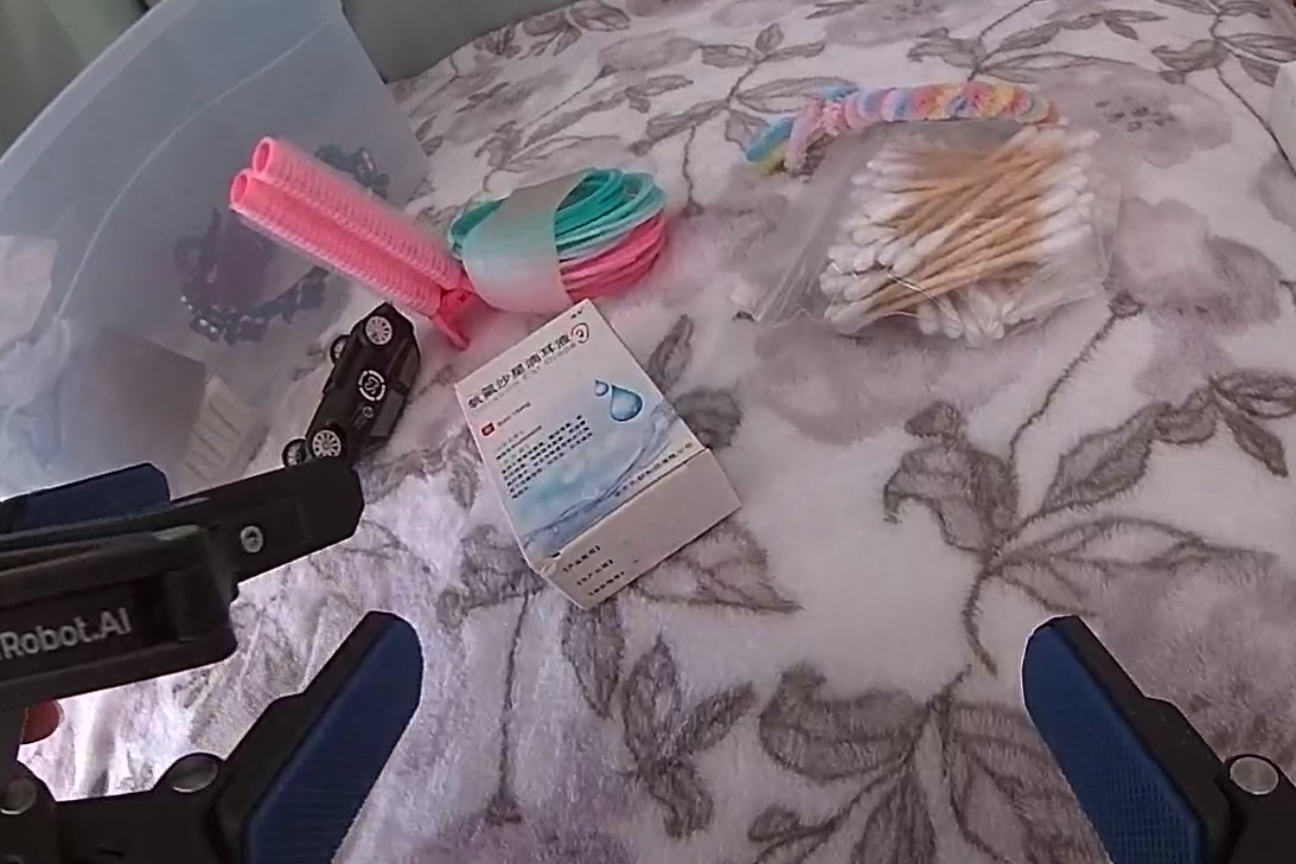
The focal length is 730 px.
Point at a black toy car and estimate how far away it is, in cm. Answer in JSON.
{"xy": [377, 357], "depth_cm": 22.9}
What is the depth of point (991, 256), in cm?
16.8
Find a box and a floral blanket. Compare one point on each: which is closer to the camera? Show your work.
Box: pixel (600, 480), depth: about 15.9 cm
Floral blanket: pixel (746, 833), depth: about 12.8 cm
Depths: 12.8 < 15.9
Answer: floral blanket
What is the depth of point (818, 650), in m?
0.147
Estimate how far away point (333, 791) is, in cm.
7.3
